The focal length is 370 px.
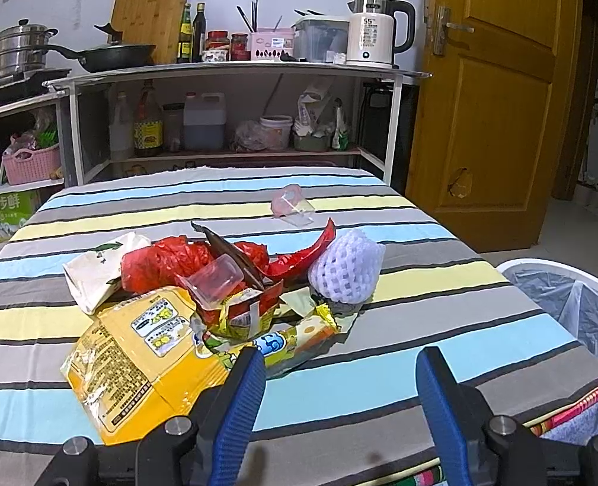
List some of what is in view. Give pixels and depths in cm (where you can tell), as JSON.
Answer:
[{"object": "kettle", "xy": [376, 29], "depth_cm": 93.9}, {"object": "pale wrapper", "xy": [95, 270], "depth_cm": 30.2}, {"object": "red plastic bag", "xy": [163, 261], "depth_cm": 26.7}, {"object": "yellow snack bag", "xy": [140, 362], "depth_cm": 18.1}, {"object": "pink-lidded clear cup", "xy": [291, 204]}, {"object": "clear plastic box", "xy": [217, 282]}]

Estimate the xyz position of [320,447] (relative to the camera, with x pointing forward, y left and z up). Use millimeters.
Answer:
(175, -9, -110)

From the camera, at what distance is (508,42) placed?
1077mm

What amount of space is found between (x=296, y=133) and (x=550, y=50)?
3.810 ft

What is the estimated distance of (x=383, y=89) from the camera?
4.624ft

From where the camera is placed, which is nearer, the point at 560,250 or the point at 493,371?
the point at 493,371

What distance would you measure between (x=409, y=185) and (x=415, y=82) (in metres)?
0.386

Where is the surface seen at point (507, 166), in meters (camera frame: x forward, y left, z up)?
(1.336, -0.868, 0.338)

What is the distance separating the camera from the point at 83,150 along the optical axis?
1016 mm

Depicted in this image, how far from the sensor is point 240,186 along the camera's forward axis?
1.823ft

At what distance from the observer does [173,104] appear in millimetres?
1268

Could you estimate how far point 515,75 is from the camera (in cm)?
114.7

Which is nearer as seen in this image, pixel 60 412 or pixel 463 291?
pixel 60 412

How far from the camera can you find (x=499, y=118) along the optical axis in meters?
1.224

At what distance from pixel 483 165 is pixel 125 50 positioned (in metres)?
1.388

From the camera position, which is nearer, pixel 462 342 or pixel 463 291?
pixel 462 342

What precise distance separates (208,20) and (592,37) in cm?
295.0

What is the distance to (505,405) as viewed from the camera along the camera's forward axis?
7.52 inches
